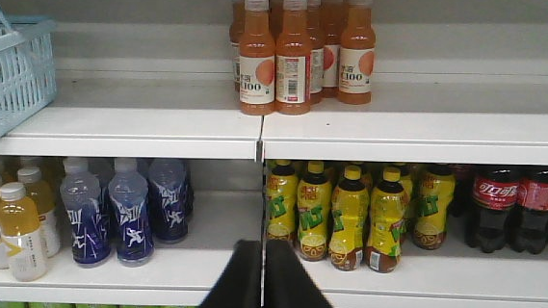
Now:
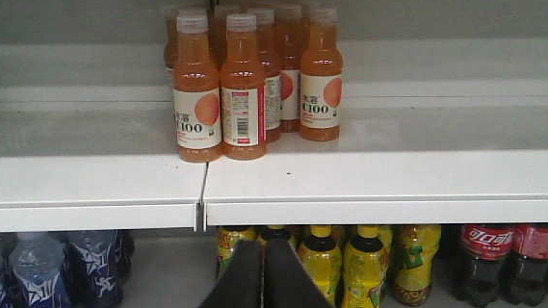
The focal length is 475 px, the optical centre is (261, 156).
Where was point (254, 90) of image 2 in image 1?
[303, 58]
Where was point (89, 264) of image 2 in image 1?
[164, 199]
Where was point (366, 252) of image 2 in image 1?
[389, 193]
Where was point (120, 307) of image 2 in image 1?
[185, 238]
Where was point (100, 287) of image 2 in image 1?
[171, 219]
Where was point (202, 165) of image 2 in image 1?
[259, 117]
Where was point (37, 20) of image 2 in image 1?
[127, 3]
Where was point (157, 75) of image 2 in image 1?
[222, 51]
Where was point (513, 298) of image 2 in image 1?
[518, 246]
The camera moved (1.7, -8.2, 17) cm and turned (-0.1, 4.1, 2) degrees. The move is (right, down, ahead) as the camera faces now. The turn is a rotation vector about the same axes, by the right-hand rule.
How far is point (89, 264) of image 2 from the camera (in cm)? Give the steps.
Same point in image 1: (164, 199)
Lens distortion: small
Without the rotation = (164, 199) rotated by (0.1, -4.1, -2) degrees = (130, 203)
Parallax in y = 203 - 264 = -61 px
Pixels from centre = 203 - 156 = 47 px
Depth = (focal length * move down - pixels from centre * move ahead) / parallax = (475 * (-8.2) - 47 * 17) / (-61) = (-3895 - 799) / (-61) = -4694 / (-61) = 77.0 cm
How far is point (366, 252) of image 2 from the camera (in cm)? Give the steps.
Same point in image 1: (389, 193)
Lens distortion: small
Without the rotation = (389, 193) rotated by (0.1, -4.1, -2) degrees = (354, 188)
Parallax in y = 188 - 252 = -64 px
Pixels from centre = 188 - 156 = 32 px
Depth = (focal length * move down - pixels from centre * move ahead) / parallax = (475 * (-8.2) - 32 * 17) / (-64) = (-3895 - 544) / (-64) = -4439 / (-64) = 69.4 cm
